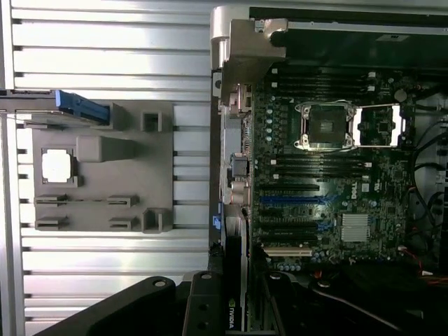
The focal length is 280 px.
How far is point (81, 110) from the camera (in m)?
0.318
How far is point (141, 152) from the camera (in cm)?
43.7
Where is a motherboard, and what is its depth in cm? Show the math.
Location: (329, 132)
Edge pixels: (319, 263), (333, 69)
Span in the image = √((333 - 319)² + (263 - 69)²) = 195 px
Real span ≈ 30.3 cm
Depth = focal length × real span / span in the image = 280 × 30.3 / 195 = 43.5 cm
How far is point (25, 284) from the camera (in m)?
0.453
